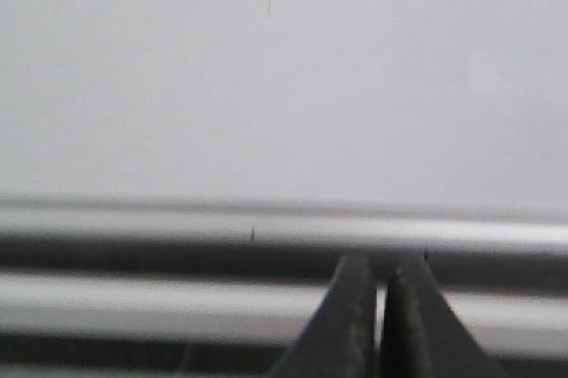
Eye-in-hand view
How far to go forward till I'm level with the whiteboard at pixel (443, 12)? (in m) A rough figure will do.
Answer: 0.16
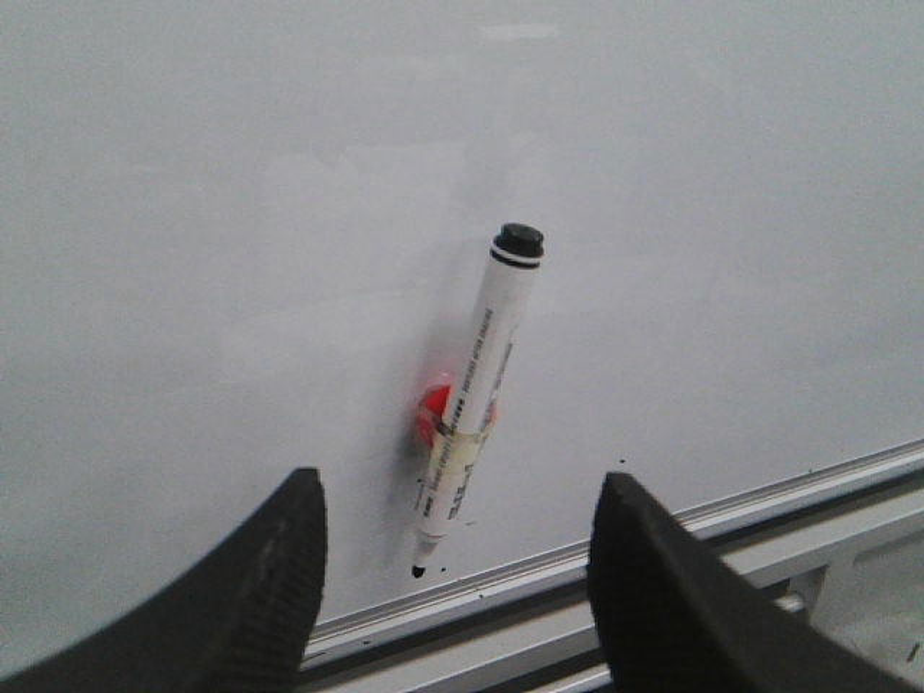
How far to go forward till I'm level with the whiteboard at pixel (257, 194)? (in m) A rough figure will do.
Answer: 0.09
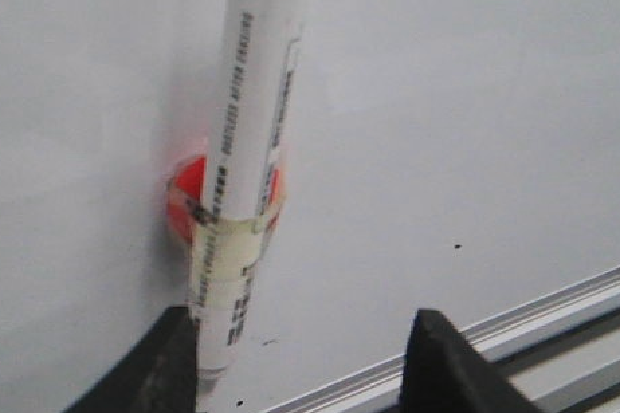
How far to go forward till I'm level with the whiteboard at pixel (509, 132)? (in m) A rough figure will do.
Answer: 0.09
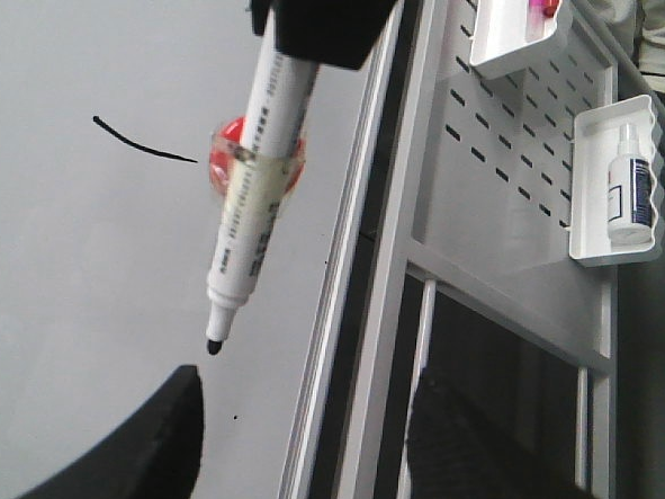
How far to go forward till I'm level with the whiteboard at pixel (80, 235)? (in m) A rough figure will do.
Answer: 0.16
